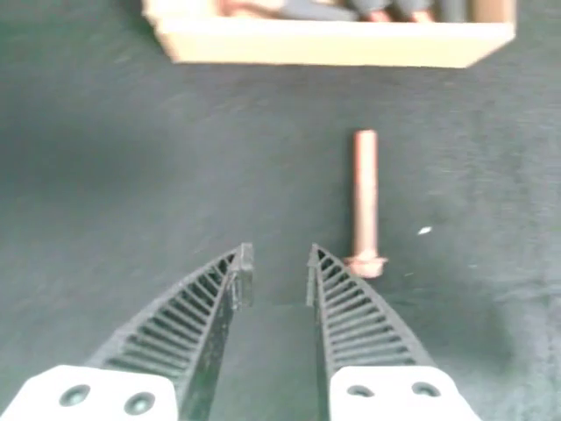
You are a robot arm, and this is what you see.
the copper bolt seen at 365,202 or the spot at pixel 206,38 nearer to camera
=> The spot at pixel 206,38, I think.
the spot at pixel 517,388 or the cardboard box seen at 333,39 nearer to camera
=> The cardboard box seen at 333,39, I think.
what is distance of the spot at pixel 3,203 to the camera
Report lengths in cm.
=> It's 19.7 cm away.
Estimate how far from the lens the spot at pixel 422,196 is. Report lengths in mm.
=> 207 mm or so.
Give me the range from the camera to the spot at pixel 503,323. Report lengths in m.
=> It's roughly 0.207 m from the lens.
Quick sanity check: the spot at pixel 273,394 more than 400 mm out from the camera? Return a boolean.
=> False
